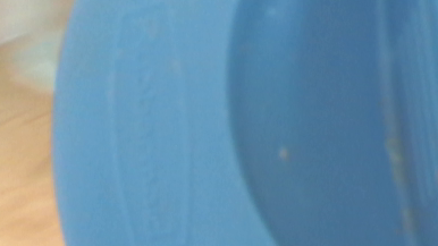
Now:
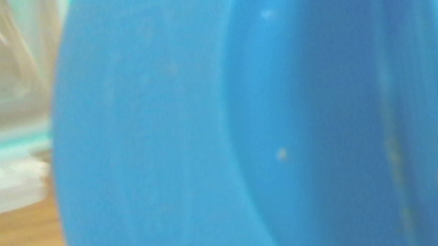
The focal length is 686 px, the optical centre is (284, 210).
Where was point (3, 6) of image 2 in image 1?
out of view
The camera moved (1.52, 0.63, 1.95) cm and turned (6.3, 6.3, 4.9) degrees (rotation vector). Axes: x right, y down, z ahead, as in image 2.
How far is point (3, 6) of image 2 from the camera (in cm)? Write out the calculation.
Match in image 1: out of view, so can't triangulate
Depth ≈ 40.5 cm
